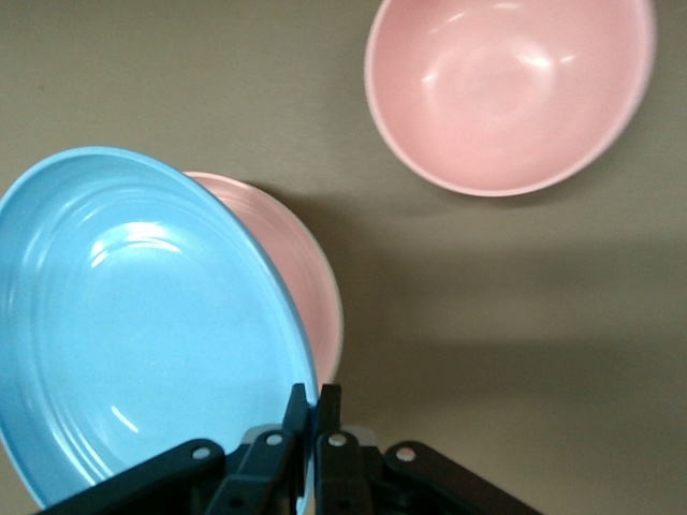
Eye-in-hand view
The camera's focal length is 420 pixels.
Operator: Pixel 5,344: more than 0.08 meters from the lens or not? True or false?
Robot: True
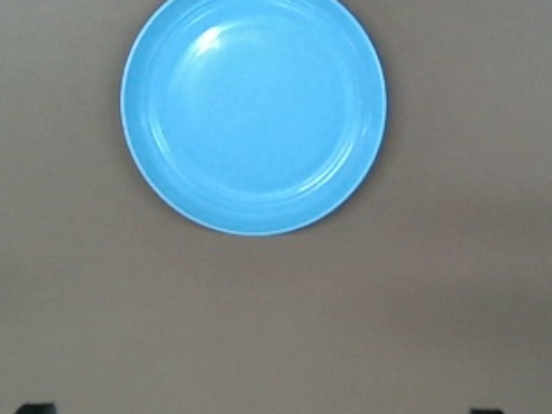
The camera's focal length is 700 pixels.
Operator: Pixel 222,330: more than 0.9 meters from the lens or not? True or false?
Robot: False
